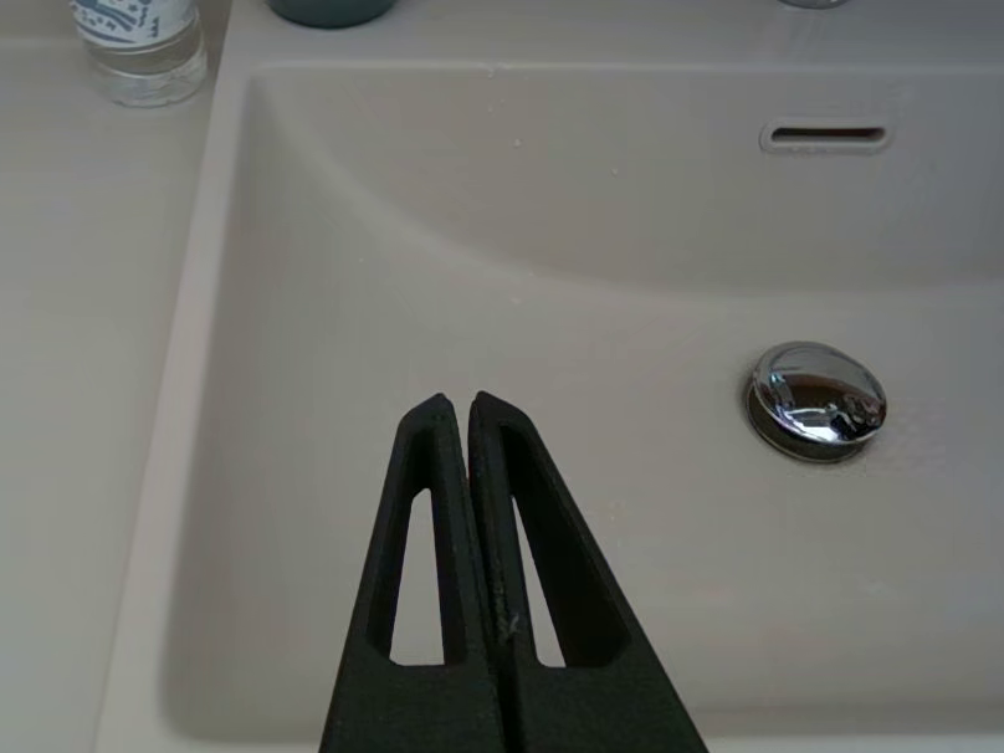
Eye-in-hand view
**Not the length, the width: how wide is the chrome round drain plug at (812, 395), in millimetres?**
About 69 mm.

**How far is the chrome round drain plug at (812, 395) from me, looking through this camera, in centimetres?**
About 43.4 cm.

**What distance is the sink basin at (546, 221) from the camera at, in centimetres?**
About 45.4 cm.

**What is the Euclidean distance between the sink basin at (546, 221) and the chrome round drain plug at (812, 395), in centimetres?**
About 17.3 cm.

